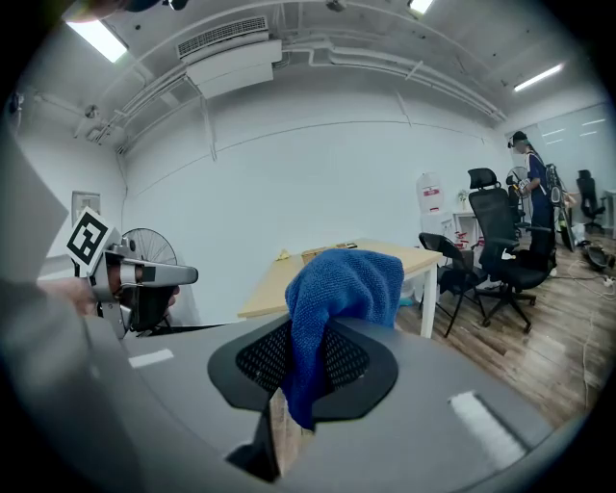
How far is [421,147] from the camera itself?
4.962 feet

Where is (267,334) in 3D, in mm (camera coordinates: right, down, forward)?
(-23, 50, 70)

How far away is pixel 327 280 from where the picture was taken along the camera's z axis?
92 mm

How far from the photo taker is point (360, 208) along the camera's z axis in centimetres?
153.8

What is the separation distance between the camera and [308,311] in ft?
0.286

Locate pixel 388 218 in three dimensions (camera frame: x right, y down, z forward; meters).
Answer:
(0.934, -0.287, 1.564)

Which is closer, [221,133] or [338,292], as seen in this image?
[338,292]

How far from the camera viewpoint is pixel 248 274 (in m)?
1.527

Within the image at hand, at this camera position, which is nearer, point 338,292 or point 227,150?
point 338,292

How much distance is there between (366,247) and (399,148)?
59.35 inches

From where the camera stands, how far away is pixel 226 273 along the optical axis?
150.9 centimetres

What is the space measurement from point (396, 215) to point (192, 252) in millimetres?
2464

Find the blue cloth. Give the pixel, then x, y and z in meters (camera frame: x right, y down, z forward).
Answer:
[339, 290], at (0.020, 0.031, 0.092)

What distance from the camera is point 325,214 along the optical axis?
152.3 centimetres

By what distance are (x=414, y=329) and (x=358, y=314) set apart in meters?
1.383

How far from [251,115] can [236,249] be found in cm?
165.6

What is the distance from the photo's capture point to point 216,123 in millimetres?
1367
